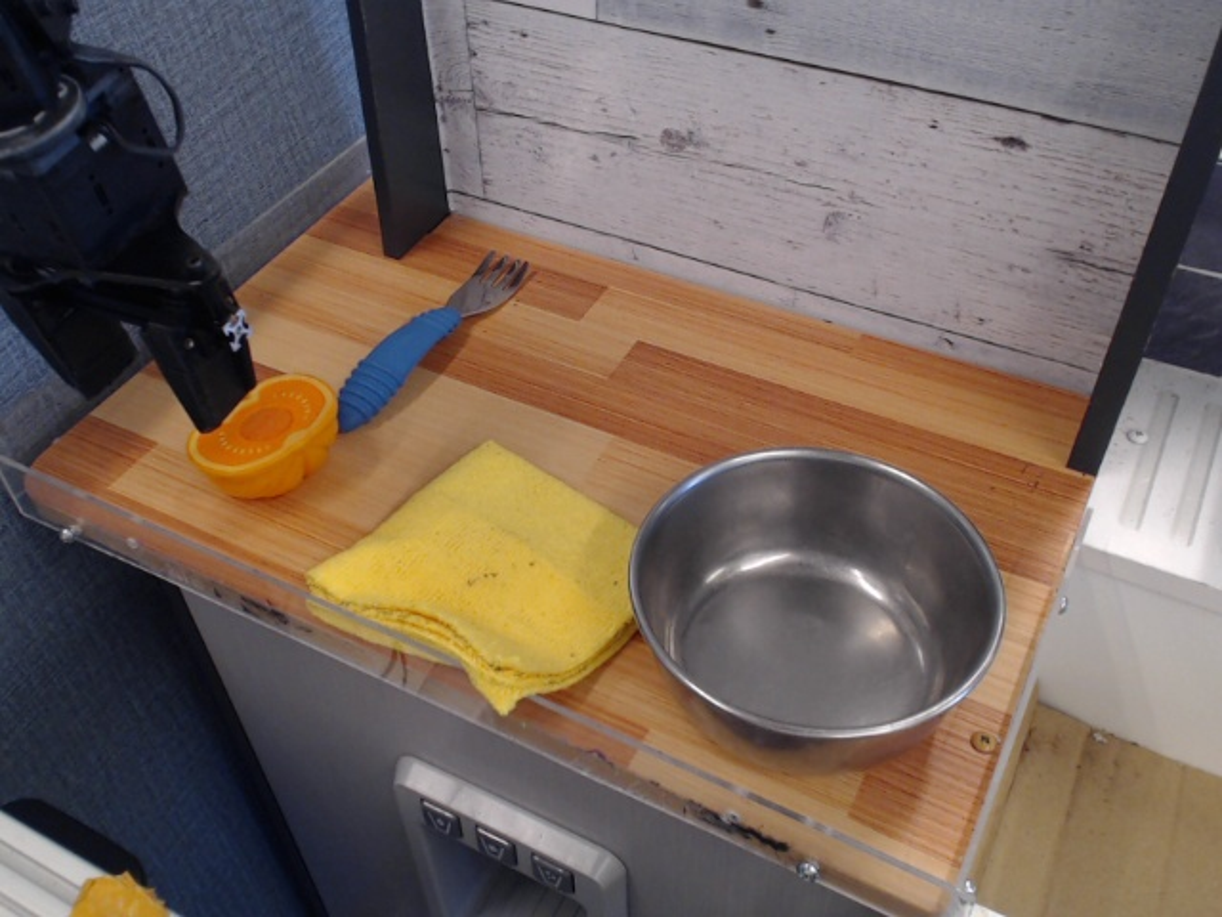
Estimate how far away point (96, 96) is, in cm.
33.0
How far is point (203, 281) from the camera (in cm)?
33.4
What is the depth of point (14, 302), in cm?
37.1
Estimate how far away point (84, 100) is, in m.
0.327
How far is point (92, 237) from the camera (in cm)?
34.0
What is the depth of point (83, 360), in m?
0.397
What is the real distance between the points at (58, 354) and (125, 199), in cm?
7.0
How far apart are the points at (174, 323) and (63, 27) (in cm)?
8.5
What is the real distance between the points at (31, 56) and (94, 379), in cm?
12.4
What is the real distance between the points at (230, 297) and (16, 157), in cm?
7.1
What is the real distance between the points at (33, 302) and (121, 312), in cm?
3.2
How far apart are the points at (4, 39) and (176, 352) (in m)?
0.094
